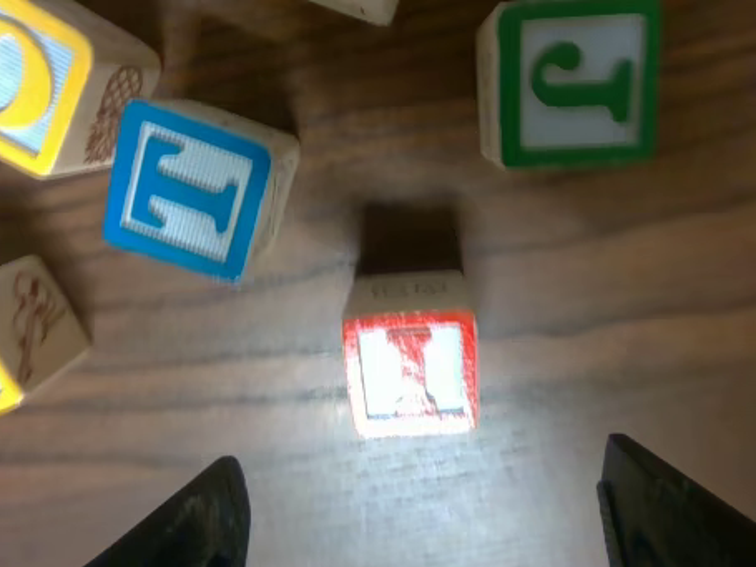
what's the forward distance to the wooden cube seen at column 407, row 315 from the fingertips along the tool axis
A) 1.5 centimetres
B) 3.3 centimetres
B) 3.3 centimetres
Looking at this wrist-camera photo, should the end effector go up or down to be pointed right at the wooden cube seen at column 407, row 315?
A) down
B) up
B) up
